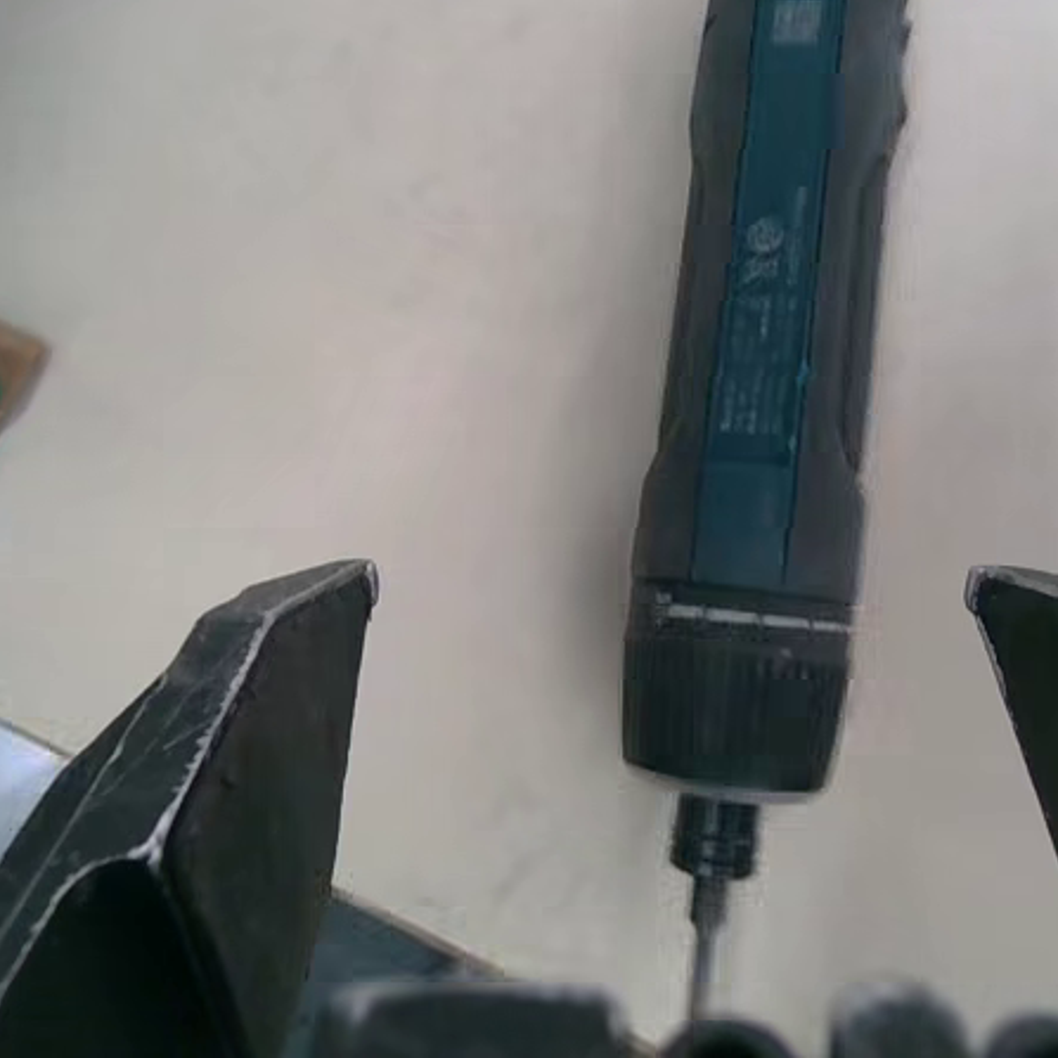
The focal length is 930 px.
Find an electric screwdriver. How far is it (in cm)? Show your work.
Pixel: (770, 372)
Edges: (653, 457), (860, 478)
Size in the image = √((860 − 653)² + (478 − 457)²) = 208 px
True size ≈ 3.4 cm
Distance from the camera = focal length × true size ÷ size in the image = 930 × 3.4 ÷ 208 = 15.2 cm
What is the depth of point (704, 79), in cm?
16.2
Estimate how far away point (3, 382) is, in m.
0.180
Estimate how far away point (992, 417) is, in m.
0.186
